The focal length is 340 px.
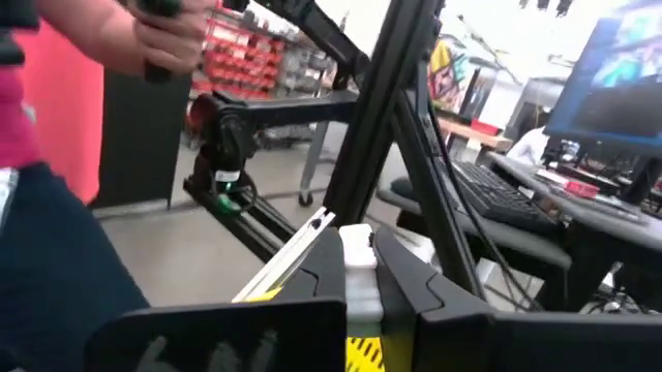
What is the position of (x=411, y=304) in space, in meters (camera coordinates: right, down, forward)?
(0.015, 0.022, 0.063)

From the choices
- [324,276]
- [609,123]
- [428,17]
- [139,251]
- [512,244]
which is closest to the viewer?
[324,276]

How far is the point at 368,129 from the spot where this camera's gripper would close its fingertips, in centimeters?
18.6

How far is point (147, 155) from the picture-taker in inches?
64.08

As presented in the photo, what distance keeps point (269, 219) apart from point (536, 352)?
42.1cm

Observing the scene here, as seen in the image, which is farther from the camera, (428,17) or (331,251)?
(428,17)

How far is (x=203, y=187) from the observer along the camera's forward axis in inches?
17.98

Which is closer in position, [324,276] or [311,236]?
[324,276]

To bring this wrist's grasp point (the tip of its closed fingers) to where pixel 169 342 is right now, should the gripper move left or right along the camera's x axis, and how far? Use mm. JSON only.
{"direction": "left", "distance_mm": 28}

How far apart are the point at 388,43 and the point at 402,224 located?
0.411 m

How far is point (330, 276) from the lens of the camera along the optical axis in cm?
7.2

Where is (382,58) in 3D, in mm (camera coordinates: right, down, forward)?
(39, -100, 259)

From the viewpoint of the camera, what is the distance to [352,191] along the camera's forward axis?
1.001 feet

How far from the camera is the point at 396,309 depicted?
0.236 feet

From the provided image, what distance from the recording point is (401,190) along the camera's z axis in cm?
57.5

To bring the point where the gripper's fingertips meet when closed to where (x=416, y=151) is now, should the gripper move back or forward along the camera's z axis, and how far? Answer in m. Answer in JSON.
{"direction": "forward", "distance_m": 0.157}

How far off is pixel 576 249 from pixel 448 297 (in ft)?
2.162

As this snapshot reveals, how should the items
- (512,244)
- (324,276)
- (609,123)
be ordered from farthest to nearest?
(609,123), (512,244), (324,276)

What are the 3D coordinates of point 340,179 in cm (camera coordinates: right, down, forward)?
(0.8, -0.7, 30.7)

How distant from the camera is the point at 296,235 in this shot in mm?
314

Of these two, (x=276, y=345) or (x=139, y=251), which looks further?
(x=139, y=251)

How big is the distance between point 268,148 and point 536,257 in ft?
9.507

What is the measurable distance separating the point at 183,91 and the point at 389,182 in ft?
4.575

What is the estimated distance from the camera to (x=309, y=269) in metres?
0.076

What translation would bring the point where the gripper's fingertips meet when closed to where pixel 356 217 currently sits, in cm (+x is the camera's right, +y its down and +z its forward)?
(1.3, 1.0, 20.8)

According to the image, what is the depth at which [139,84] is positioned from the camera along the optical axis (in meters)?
1.457

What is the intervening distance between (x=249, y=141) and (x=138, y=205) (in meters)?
1.538
